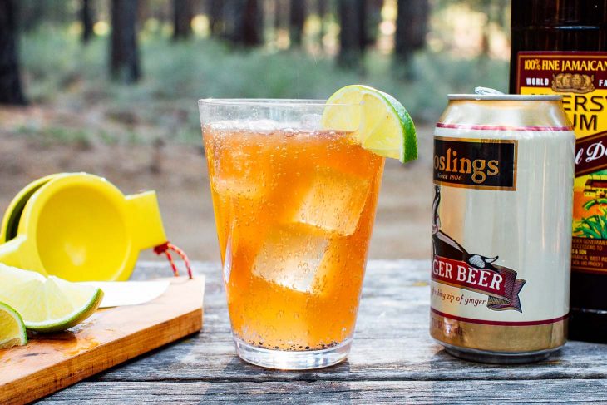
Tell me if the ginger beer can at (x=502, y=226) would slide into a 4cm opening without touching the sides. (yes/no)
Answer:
No.
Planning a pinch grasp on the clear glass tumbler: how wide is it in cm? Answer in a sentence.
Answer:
My estimate is 7.2cm.
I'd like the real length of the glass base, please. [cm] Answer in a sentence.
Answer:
It measures roughly 5.0cm.
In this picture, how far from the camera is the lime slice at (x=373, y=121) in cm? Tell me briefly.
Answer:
Approximately 53.6cm.
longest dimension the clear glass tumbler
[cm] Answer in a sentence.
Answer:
I'd say 12.3cm.
